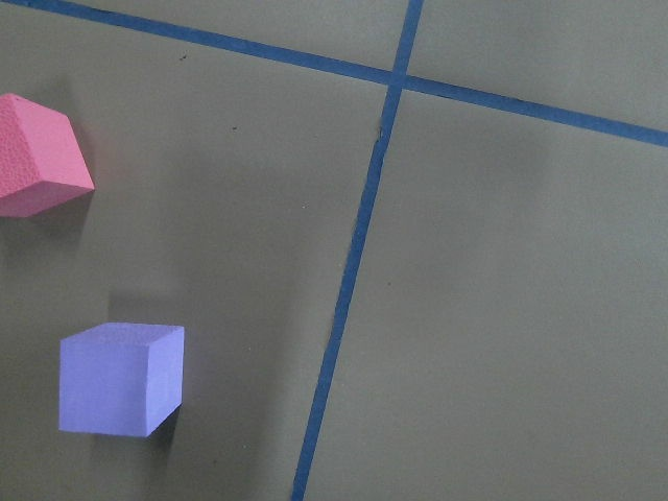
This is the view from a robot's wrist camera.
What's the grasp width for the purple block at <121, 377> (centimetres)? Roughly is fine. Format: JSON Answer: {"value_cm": 8}
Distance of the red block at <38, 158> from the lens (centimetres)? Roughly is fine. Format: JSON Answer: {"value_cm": 31}
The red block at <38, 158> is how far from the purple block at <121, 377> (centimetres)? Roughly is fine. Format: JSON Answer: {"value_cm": 15}
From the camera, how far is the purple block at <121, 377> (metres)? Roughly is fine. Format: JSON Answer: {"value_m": 0.30}
